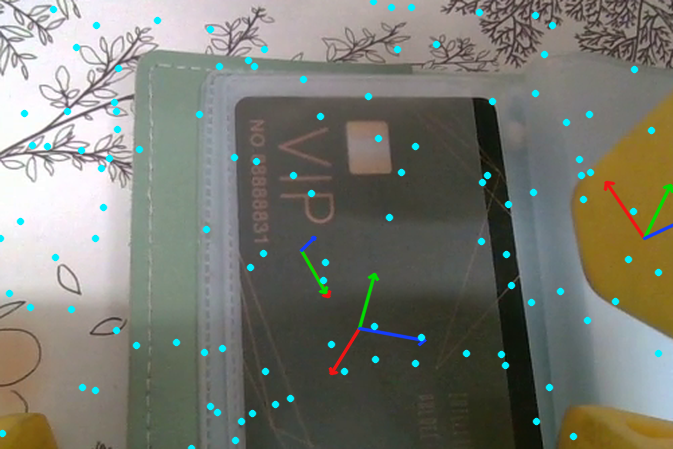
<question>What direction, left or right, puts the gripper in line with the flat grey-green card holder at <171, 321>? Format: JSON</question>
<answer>{"estimate": "left"}</answer>
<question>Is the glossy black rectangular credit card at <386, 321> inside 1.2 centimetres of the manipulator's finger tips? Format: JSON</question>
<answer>{"estimate": false}</answer>
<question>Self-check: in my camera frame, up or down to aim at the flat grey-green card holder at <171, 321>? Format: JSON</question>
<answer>{"estimate": "up"}</answer>
